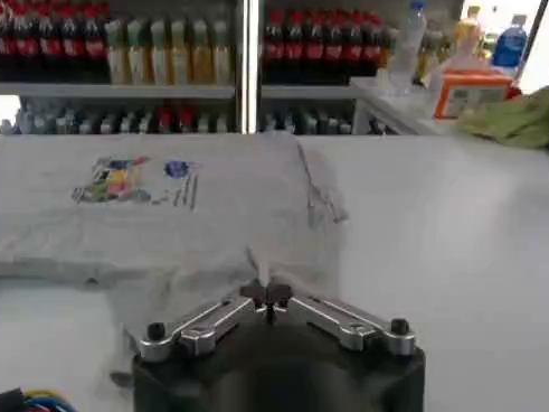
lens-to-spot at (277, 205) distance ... 17.2 inches
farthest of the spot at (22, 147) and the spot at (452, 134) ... The spot at (452, 134)
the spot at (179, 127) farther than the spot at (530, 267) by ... 39.9 inches
